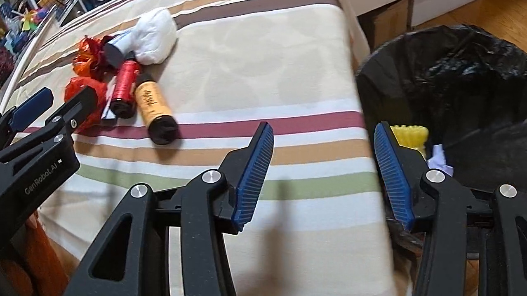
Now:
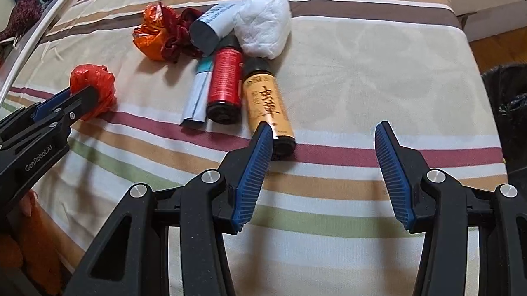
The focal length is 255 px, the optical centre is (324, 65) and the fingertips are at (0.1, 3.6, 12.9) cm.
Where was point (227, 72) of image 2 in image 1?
[125, 77]
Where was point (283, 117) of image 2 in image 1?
[161, 106]
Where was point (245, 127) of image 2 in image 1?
[139, 118]
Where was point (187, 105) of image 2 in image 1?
[104, 109]
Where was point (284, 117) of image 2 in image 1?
[162, 106]
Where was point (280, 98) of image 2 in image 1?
[159, 92]
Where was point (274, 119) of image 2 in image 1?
[152, 108]
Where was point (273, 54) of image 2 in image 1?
[155, 59]
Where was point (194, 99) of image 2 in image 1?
[108, 102]
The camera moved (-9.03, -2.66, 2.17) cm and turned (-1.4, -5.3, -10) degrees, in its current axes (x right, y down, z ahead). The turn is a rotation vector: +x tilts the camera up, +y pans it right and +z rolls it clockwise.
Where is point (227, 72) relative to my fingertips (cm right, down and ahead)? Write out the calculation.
Same point in image 1: (125, 77)
Lens distortion: too large to triangulate
Depth by eye ≈ 16.2 cm
Right of the camera ≈ -6.5 cm
Down from the camera ≈ 0.4 cm
Offset = (right, down, depth) - fingertips = (-6.5, 0.4, 16.2) - (0.1, 3.6, 12.9) = (-6.6, -3.2, 3.3) cm
Between the fingers? no
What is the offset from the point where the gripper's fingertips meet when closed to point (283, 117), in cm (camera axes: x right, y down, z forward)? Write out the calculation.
Same point in image 1: (161, 106)
Lens distortion: too large to triangulate
Depth by eye ≈ 14.1 cm
Right of the camera = (x - centre x) · depth / focal length = (283 - 324) · 14.1 / 255 = -2.3 cm
Down from the camera = (y - centre y) · depth / focal length = (117 - 65) · 14.1 / 255 = 2.9 cm
Offset = (right, down, depth) - fingertips = (-2.3, 2.9, 14.1) - (0.1, 3.6, 12.9) = (-2.4, -0.7, 1.2) cm
Between the fingers? maybe
